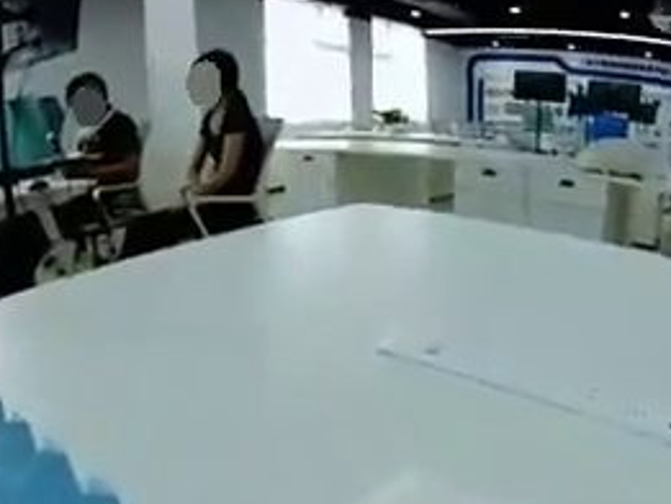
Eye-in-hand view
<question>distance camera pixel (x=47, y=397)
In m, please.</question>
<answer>0.345 m</answer>
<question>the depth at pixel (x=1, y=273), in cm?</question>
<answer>188.9 cm</answer>
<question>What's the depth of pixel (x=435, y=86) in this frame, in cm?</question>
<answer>654.1 cm</answer>
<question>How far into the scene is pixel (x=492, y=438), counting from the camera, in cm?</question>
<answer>30.1 cm</answer>
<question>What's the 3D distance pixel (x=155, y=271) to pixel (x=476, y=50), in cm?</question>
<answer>702.4 cm</answer>
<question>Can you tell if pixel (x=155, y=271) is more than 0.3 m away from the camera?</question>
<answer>Yes</answer>
